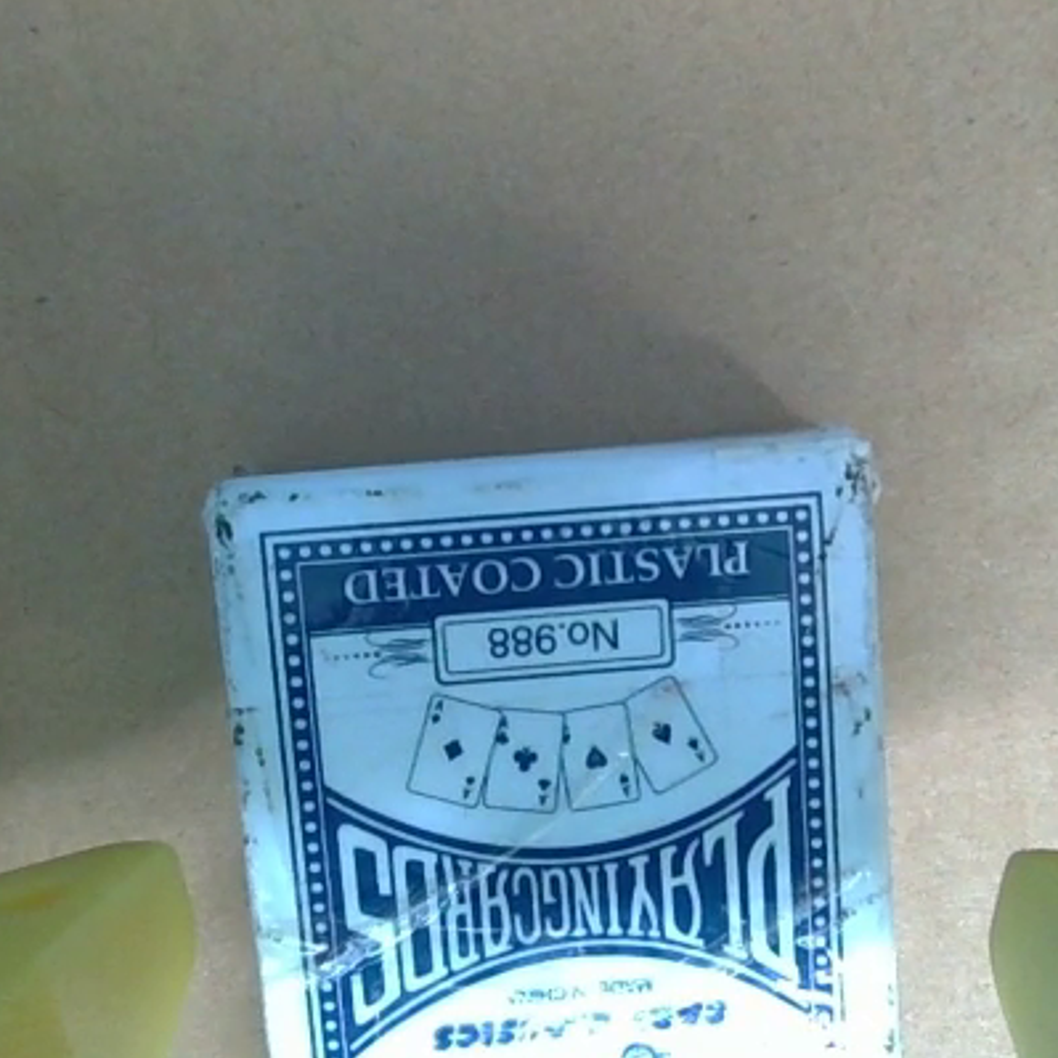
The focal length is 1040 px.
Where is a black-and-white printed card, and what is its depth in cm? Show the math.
Pixel: (555, 696)
Edge pixels: (245, 823), (884, 793)
Span in pixels = √((884 - 245)² + (823 - 793)²) = 640 px
Real span ≈ 6.3 cm
Distance from the camera = focal length · real span / span in pixels = 1040 · 6.3 / 640 = 10.2 cm
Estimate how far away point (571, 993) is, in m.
0.10
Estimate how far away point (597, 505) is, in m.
0.10
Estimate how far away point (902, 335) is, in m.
0.12
